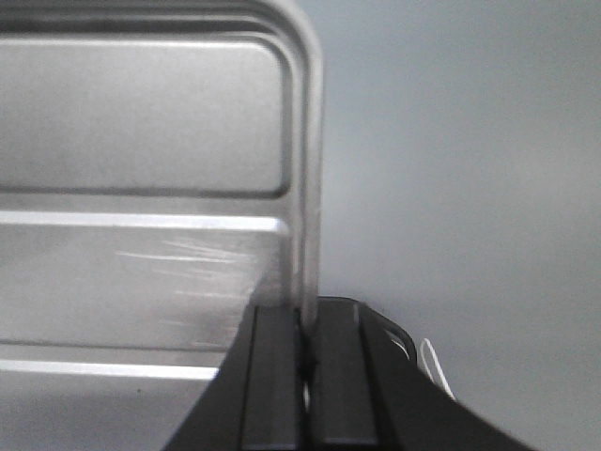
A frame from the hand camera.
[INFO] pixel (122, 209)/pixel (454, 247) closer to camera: pixel (122, 209)
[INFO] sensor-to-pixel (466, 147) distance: 0.929 m
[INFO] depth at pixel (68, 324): 0.126 m
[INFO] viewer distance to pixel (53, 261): 0.120 m
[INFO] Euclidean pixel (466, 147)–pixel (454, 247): 0.203 m
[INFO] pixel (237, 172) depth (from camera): 0.110 m
